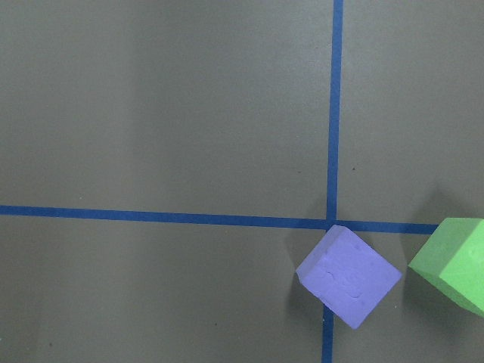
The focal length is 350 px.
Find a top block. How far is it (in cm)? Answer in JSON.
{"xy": [343, 271], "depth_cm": 28.8}
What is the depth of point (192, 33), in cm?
37.8
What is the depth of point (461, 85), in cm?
35.2
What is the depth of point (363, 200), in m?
0.350
